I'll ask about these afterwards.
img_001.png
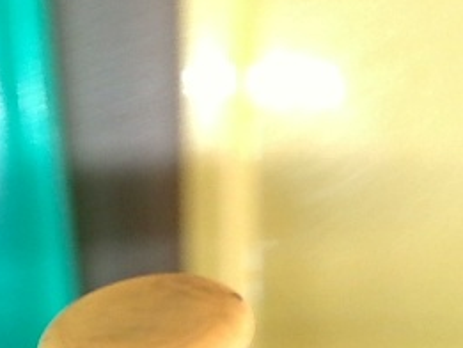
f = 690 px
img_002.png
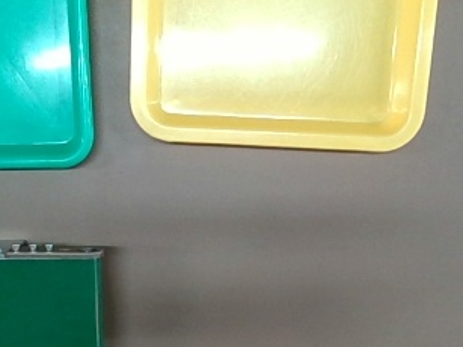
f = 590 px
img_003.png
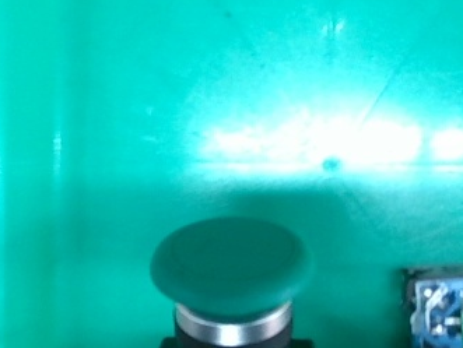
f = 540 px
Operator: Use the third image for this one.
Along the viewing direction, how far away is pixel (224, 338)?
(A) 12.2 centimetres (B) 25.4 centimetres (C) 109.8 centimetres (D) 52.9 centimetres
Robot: (A)
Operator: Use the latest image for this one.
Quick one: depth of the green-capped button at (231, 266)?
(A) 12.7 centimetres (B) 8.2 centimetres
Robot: (A)
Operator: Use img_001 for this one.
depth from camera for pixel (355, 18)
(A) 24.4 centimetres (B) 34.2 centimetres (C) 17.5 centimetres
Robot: (A)
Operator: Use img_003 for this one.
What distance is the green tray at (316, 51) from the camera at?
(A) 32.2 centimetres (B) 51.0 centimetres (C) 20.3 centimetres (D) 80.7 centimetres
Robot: (C)
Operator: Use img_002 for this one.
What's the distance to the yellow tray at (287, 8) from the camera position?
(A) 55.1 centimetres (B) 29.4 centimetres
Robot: (A)
